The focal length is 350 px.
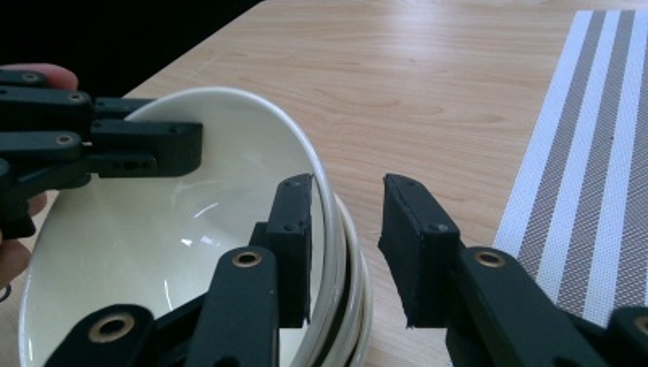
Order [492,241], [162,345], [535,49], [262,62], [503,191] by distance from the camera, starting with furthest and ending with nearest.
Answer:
[262,62] → [535,49] → [503,191] → [492,241] → [162,345]

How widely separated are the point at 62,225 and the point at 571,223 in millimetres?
263

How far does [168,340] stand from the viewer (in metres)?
0.06

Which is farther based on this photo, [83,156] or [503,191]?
[503,191]

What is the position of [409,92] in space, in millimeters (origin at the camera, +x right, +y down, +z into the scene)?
(82, -87, 339)

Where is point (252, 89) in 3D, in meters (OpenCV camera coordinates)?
(-0.084, -0.111, 0.413)

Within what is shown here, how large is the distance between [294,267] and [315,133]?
263mm

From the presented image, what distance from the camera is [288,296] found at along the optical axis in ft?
0.23

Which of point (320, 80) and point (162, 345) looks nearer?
point (162, 345)

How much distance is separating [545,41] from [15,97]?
416 mm

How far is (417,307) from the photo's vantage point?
7.4 centimetres

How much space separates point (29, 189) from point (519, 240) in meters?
0.24

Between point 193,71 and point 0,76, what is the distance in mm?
372

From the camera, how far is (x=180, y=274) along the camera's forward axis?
0.17 m

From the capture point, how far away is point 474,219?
22.8 cm

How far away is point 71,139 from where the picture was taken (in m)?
0.12

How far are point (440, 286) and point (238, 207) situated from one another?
0.11 meters

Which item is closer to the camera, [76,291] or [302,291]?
[302,291]

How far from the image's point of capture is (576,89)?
290 millimetres

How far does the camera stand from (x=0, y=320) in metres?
0.26

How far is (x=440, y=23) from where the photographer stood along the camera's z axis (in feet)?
1.39

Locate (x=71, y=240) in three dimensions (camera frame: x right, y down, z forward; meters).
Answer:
(-0.104, 0.023, 0.142)

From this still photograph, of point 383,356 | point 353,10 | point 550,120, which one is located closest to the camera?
point 383,356
